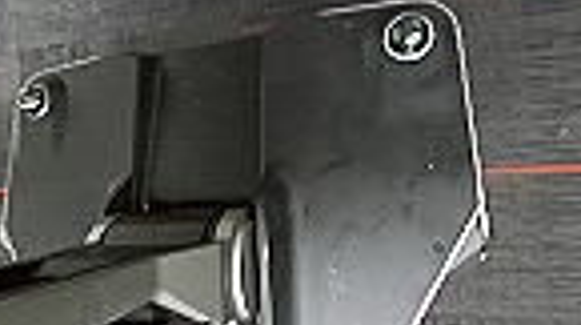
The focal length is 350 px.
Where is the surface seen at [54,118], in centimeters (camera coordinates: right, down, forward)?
(-36.1, -6.8, 51.5)

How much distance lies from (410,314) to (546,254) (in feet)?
1.303

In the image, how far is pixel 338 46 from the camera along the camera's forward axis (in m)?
0.423

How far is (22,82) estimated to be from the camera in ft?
2.889

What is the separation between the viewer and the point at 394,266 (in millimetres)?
369

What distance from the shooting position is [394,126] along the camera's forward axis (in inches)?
15.43

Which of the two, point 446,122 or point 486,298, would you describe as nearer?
point 446,122

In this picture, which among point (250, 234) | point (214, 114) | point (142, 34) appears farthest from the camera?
point (142, 34)

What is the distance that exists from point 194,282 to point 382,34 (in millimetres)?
334

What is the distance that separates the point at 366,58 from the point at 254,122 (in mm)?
161

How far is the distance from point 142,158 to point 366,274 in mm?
334

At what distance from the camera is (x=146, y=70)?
0.510 metres

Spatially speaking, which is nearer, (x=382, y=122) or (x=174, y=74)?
(x=382, y=122)

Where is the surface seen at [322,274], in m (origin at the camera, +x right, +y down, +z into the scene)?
(0.035, 0.122, 0.381)

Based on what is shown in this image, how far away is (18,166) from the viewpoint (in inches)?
20.31

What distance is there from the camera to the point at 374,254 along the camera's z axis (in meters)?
0.374

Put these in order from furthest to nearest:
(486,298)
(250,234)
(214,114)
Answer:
(486,298) > (214,114) > (250,234)

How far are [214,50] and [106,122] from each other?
0.189 m

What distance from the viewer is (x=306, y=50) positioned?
433mm

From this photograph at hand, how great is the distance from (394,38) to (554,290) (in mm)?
524

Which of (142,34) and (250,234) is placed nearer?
(250,234)

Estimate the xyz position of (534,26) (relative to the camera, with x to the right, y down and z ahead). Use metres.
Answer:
(0.422, -0.235, 0.632)

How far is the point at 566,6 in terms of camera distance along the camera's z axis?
0.622 meters
